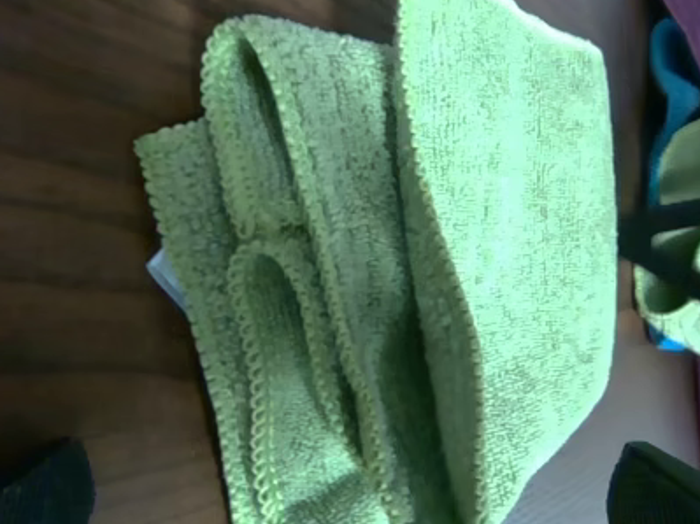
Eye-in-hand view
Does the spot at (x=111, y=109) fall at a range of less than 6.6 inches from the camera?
Yes.

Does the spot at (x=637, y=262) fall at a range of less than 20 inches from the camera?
Yes.

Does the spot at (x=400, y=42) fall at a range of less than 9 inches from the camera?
Yes.

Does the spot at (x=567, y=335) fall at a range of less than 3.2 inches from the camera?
No.

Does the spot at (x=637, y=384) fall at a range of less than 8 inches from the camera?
No.

